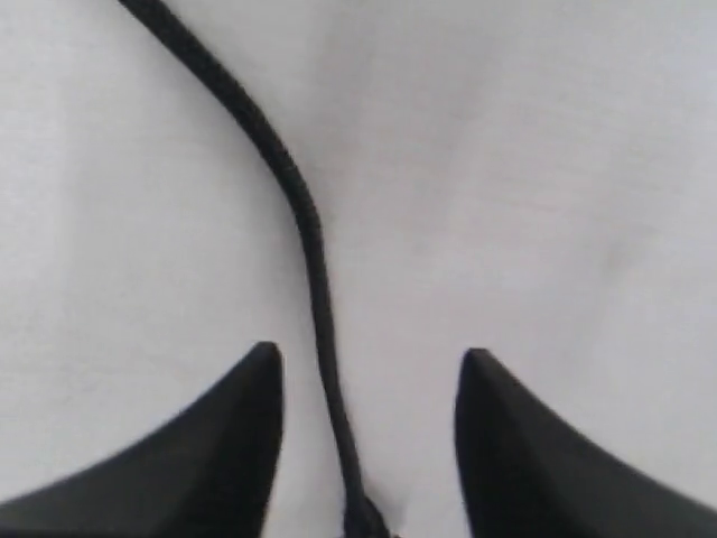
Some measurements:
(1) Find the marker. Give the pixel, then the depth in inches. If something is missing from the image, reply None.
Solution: None
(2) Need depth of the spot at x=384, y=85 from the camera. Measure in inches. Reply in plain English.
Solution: The range from the camera to the spot at x=384, y=85 is 5.9 in.
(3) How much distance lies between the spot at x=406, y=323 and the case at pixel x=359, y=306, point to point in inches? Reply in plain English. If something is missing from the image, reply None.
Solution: None
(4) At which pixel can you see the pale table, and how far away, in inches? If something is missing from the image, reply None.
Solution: x=538, y=169, 6.8 in
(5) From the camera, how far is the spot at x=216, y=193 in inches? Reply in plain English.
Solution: The spot at x=216, y=193 appears at a camera distance of 6.0 in.
